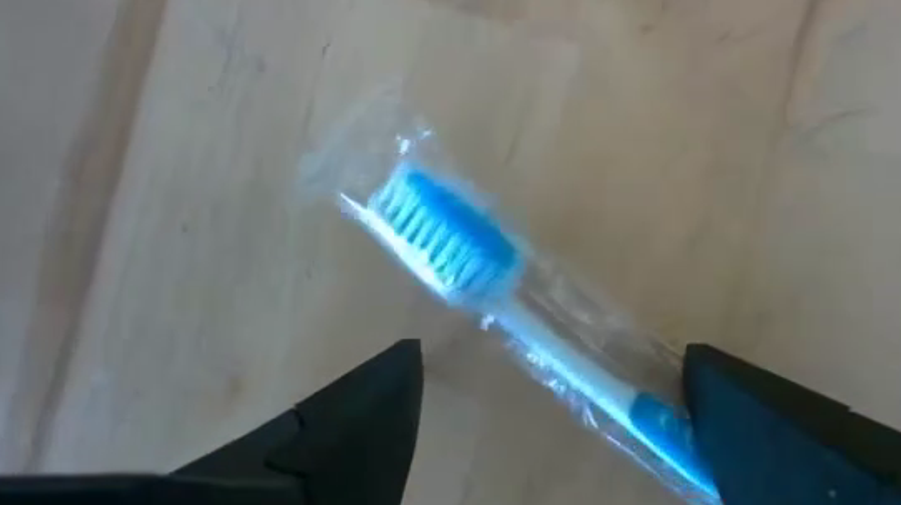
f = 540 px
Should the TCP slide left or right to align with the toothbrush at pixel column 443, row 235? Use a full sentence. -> Relative to my fingers, the toothbrush at pixel column 443, row 235 is on my left.
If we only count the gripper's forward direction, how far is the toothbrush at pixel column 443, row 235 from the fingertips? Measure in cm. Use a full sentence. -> For the fingertips to be even with the toothbrush at pixel column 443, row 235, the arm must advance 0.5 cm.
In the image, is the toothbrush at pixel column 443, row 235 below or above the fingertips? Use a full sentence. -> The toothbrush at pixel column 443, row 235 appears above the fingertips in the image.
